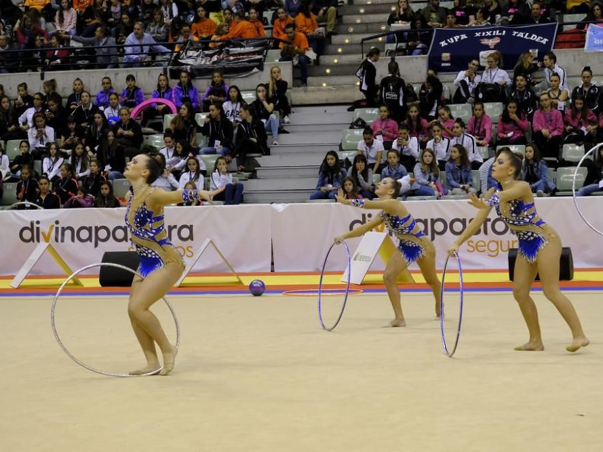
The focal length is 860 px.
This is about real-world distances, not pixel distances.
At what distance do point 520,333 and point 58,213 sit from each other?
29.2 feet

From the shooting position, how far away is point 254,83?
1908 cm

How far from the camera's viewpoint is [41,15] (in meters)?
22.0

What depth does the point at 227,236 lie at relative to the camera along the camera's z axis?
14.0 meters

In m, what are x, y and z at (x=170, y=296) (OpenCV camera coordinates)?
(-1.77, 0.95, 11.68)

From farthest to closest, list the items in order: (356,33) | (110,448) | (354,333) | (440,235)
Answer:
(356,33) → (440,235) → (354,333) → (110,448)

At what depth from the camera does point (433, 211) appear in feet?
44.2

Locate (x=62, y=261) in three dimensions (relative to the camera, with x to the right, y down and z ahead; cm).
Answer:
(-345, 52, 1249)

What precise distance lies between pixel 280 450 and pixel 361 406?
1.05 meters

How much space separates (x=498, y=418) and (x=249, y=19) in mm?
16355

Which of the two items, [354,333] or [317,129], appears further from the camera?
[317,129]

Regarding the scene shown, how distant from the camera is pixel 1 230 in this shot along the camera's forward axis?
14.5 m

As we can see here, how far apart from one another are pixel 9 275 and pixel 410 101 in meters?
8.11

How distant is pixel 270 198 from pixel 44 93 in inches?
270

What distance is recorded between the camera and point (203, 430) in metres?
4.59

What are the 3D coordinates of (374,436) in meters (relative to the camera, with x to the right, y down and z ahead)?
(0.37, 1.07, 4.38)

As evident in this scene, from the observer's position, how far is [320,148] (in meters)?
17.7

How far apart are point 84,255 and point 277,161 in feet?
16.0

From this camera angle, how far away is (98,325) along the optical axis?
351 inches

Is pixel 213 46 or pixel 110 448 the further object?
pixel 213 46

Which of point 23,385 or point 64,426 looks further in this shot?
point 23,385

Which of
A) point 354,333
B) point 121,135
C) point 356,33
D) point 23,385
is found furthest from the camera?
point 356,33

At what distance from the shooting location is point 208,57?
19.1 meters
